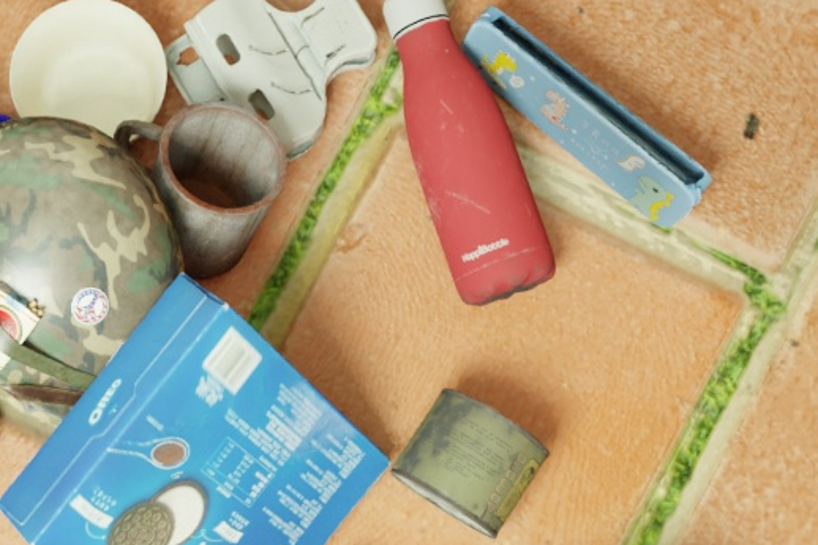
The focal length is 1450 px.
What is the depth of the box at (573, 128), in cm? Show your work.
Endpoints: (468, 28), (694, 207)
True span ≈ 21.0 cm
Apparent span = √((694 - 468)² + (207 - 28)²) = 288 px
Distance from the camera = focal length × true span / apparent span = 1450 × 21.0 / 288 = 105.7 cm
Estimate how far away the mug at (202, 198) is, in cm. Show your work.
Endpoints: (127, 120), (211, 279)
True span ≈ 12.8 cm
Apparent span = √((211 - 127)² + (279 - 120)²) = 180 px
Distance from the camera = focal length × true span / apparent span = 1450 × 12.8 / 180 = 103.1 cm
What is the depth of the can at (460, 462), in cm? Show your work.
Endpoints: (418, 427), (523, 495)
True span ≈ 8.9 cm
Apparent span = √((523 - 418)² + (495 - 427)²) = 125 px
Distance from the camera = focal length × true span / apparent span = 1450 × 8.9 / 125 = 103.2 cm
